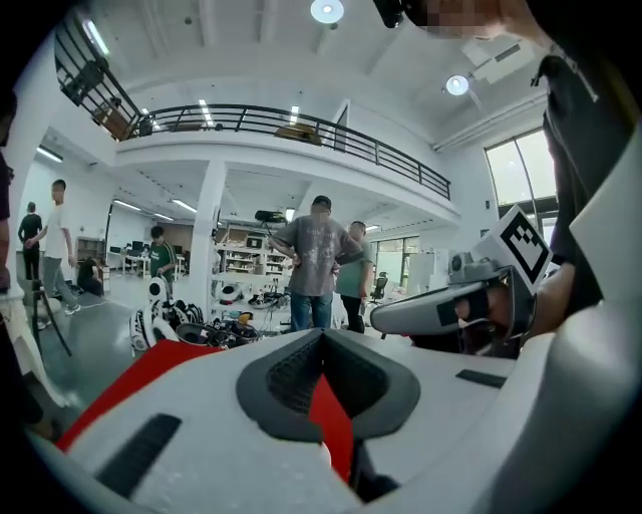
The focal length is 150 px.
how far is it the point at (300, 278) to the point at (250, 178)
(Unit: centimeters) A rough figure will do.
~269 cm
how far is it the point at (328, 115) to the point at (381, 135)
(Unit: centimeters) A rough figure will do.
~188 cm
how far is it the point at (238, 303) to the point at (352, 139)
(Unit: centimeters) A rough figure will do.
~354 cm
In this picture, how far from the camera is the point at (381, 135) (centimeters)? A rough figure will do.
~293 cm
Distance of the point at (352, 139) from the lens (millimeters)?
~2517 mm
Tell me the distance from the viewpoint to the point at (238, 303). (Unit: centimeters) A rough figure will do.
~199 cm
